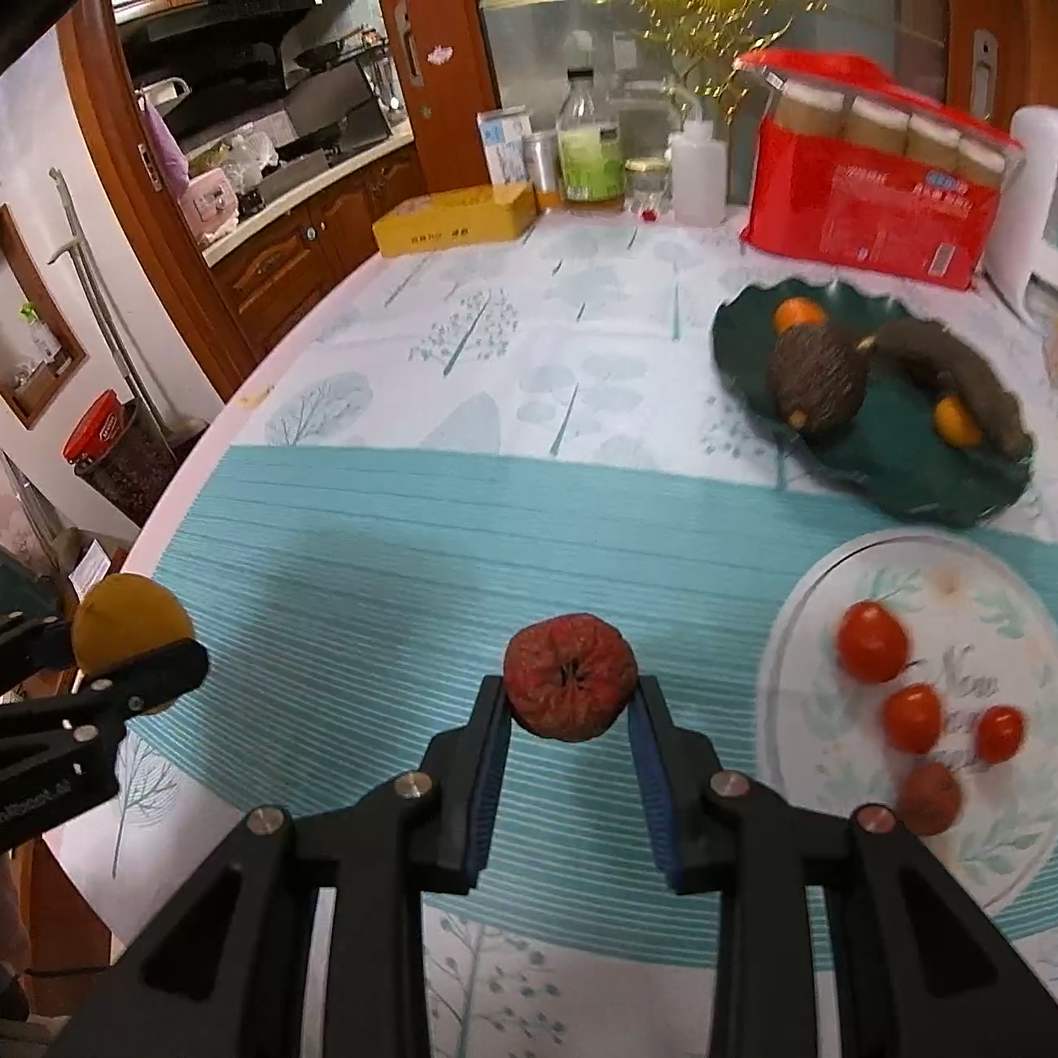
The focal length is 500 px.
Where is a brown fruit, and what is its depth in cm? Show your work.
Location: (568, 670)
Opposite edges: (508, 698), (634, 658)
Size in the image = sqrt((634 - 508)**2 + (698 - 658)**2) = 132 px
True size ~ 2.9 cm
Depth = focal length * true size / size in the image = 500 * 2.9 / 132 = 11.0 cm
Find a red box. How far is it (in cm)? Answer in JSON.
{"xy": [826, 200], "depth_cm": 32.6}
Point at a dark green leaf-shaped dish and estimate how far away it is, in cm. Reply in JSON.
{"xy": [889, 449], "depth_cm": 24.8}
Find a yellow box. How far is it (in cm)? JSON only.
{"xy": [469, 215], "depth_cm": 45.0}
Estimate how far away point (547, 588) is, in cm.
23.1
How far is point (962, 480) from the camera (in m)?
0.228
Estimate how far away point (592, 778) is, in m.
0.183
